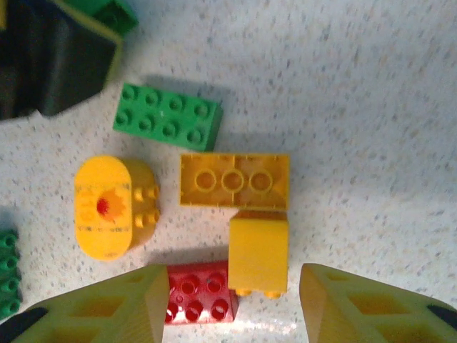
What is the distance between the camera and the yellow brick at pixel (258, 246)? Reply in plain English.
The camera is 14.8 centimeters from the yellow brick at pixel (258, 246).
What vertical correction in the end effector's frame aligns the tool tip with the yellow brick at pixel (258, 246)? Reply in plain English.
The gripper's vertical error to the yellow brick at pixel (258, 246), expressed in its own frame, is 2.8 centimeters down.
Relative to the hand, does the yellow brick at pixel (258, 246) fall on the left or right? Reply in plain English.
right
